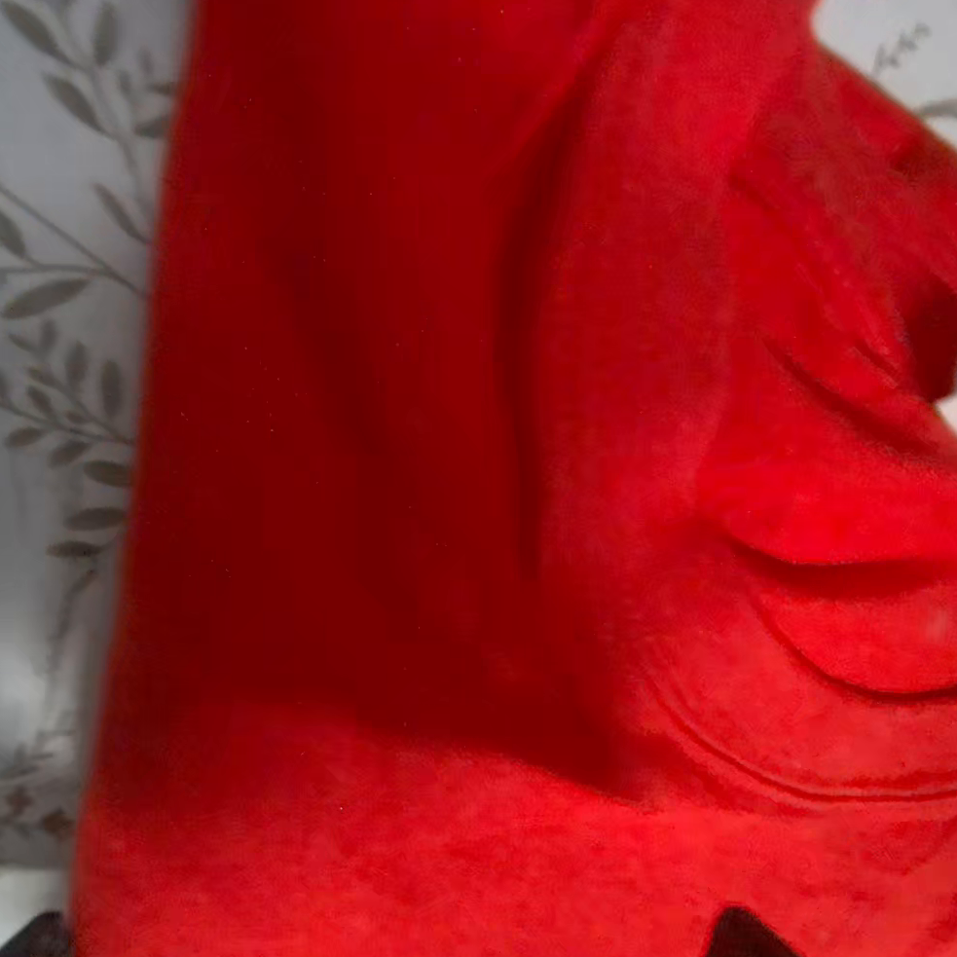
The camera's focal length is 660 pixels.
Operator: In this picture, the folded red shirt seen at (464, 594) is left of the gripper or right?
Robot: right
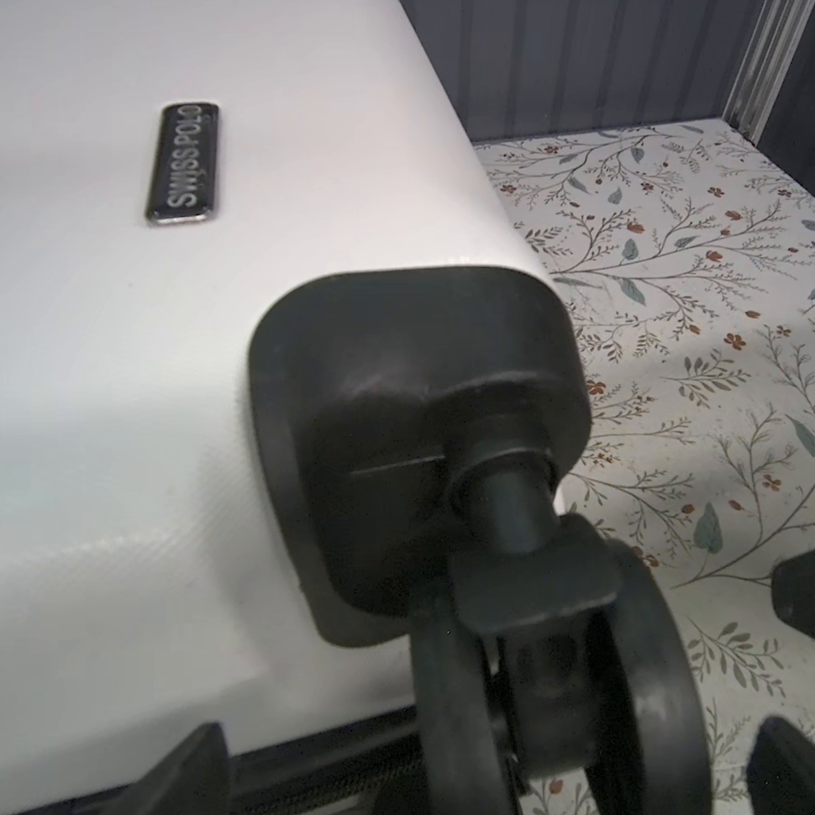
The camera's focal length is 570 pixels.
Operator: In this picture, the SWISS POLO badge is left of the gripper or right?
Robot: left
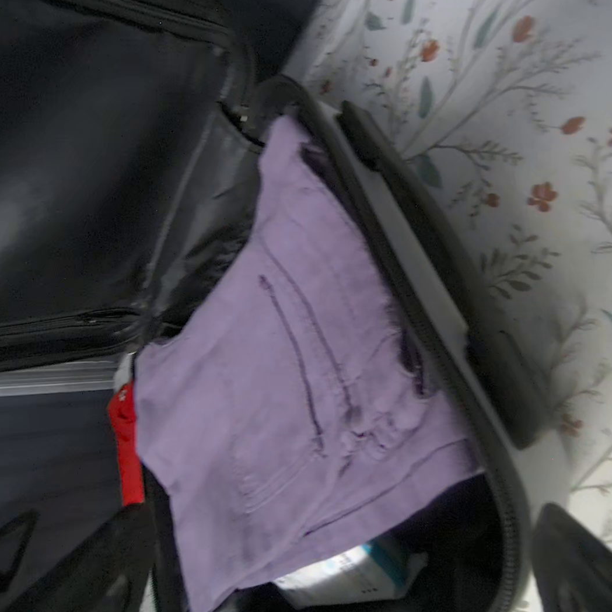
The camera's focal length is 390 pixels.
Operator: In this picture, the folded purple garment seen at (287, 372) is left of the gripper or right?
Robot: left
